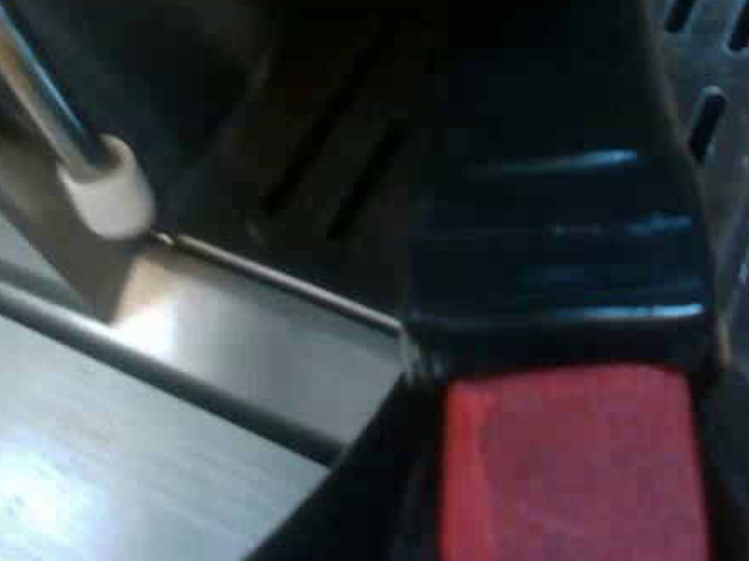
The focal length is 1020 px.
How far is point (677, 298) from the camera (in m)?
0.08
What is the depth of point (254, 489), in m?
0.20
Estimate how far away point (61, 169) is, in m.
0.18
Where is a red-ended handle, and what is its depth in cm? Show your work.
Location: (567, 463)
Opposite edges: (443, 462), (700, 462)
Apparent size = 700 - 443 = 257 px
Actual size ≈ 2.1 cm
Distance = focal length · actual size / apparent size = 1020 · 2.1 / 257 = 8.3 cm
